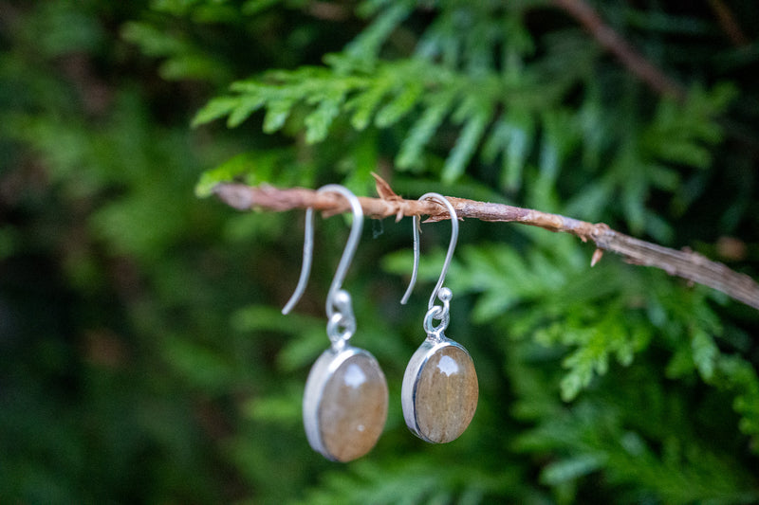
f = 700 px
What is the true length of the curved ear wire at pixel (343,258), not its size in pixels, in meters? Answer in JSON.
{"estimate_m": 0.017}
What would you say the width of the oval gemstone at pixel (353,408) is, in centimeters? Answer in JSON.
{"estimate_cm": 1.0}
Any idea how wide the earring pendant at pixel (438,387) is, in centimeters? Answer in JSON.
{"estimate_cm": 1.1}
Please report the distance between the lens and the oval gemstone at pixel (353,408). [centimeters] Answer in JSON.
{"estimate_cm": 10.2}
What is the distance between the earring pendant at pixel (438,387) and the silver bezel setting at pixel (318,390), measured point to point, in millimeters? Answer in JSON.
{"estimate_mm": 17}
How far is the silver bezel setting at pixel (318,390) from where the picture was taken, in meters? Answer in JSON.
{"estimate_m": 0.099}
